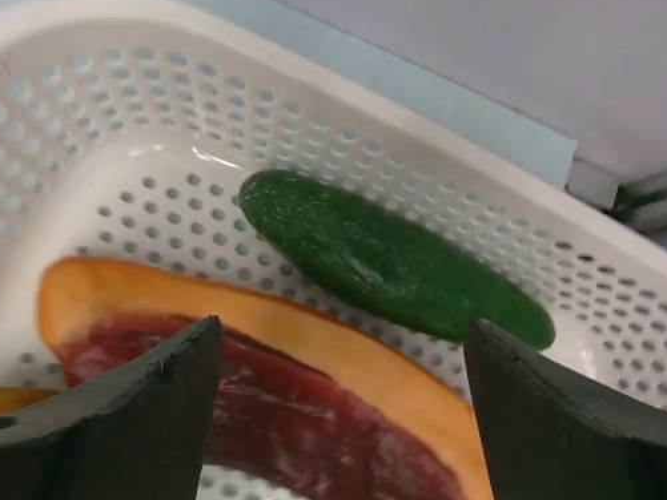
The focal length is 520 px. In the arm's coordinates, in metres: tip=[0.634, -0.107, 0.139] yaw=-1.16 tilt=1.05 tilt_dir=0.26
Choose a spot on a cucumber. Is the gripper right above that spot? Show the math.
Cucumber: at (388, 261)
Going straight down, the gripper lands at: (296, 326)
Gap right in the image ~ 0.037 m
Gap up in the image ~ 0.028 m
Image right, in the arm's axes = (cos(yaw), sin(yaw)) = (cos(-1.16), sin(-1.16)) = (0.399, -0.917)
Image up, in the arm's axes = (-sin(yaw), cos(yaw)) = (0.917, 0.399)
Move = gap right * image right + gap up * image up = 0.037 * (0.399, -0.917) + 0.028 * (0.917, 0.399) = (0.040, -0.023) m
Goal = tip + move = (0.634, -0.107) + (0.040, -0.023) = (0.674, -0.130) m
Length of the move = sqrt(0.040**2 + (-0.023)**2) = 0.046 m
Lined up (within 0.02 m)? 0.046 >= 0.02, so no
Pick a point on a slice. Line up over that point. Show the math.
Slice: at (302, 402)
Going straight down, the gripper lands at: (296, 326)
Gap right in the image ~ 0.003 m
Gap up in the image ~ -0.032 m
Image right, in the arm's axes = (cos(yaw), sin(yaw)) = (cos(-1.16), sin(-1.16)) = (0.399, -0.917)
Image up, in the arm's axes = (-sin(yaw), cos(yaw)) = (0.917, 0.399)
Move = gap right * image right + gap up * image up = 0.003 * (0.399, -0.917) + (-0.032) * (0.917, 0.399) = (-0.028, -0.016) m
Goal = tip + move = (0.634, -0.107) + (-0.028, -0.016) = (0.606, -0.123) m
Length of the move = sqrt((-0.028)**2 + (-0.016)**2) = 0.032 m
Lined up already (within 0.02 m)? 0.032 >= 0.02, so no
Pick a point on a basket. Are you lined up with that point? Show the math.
Basket: at (36, 123)
Going straight down, the gripper lands at: (296, 326)
Gap right in the image ~ -0.105 m
Gap up in the image ~ 0.077 m
Image right, in the arm's axes = (cos(yaw), sin(yaw)) = (cos(-1.16), sin(-1.16)) = (0.399, -0.917)
Image up, in the arm's axes = (-sin(yaw), cos(yaw)) = (0.917, 0.399)
Move = gap right * image right + gap up * image up = -0.105 * (0.399, -0.917) + 0.077 * (0.917, 0.399) = (0.029, 0.127) m
Goal = tip + move = (0.634, -0.107) + (0.029, 0.127) = (0.663, 0.020) m
Length of the move = sqrt(0.029**2 + 0.127**2) = 0.130 m
Lined up (within 0.02 m)? 0.130 >= 0.02, so no
